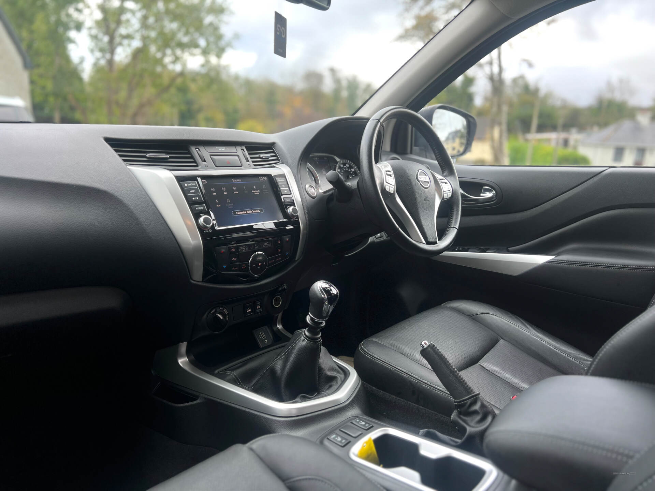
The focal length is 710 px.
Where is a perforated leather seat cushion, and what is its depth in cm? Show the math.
Location: (469, 350)
Endpoints: (355, 357), (591, 357)
Size in pixels = 591 − 355 = 236 px
Actual size ≈ 45.4 cm
Depth = focal length × actual size / size in pixels = 710 × 45.4 / 236 = 136.6 cm
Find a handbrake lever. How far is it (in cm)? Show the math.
Location: (465, 404)
Endpoints: (434, 343), (482, 455)
Size in pixels = √((482 − 434)² + (455 − 343)²) = 122 px
Actual size ≈ 20.1 cm
Depth = focal length × actual size / size in pixels = 710 × 20.1 / 122 = 117.0 cm
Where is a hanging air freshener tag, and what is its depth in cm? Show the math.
Location: (279, 35)
Endpoints: (279, 14), (280, 56)
Size in pixels = √((280 − 279)² + (56 − 14)²) = 42 px
Actual size ≈ 8.3 cm
Depth = focal length × actual size / size in pixels = 710 × 8.3 / 42 = 140.3 cm
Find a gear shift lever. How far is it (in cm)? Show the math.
Location: (295, 359)
Endpoints: (261, 394), (337, 291)
Size in pixels = √((337 − 261)² + (394 − 291)²) = 128 px
Actual size ≈ 24.1 cm
Depth = focal length × actual size / size in pixels = 710 × 24.1 / 128 = 133.7 cm
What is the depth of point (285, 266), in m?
1.426
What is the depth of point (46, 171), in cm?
113.4
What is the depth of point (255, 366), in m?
1.402
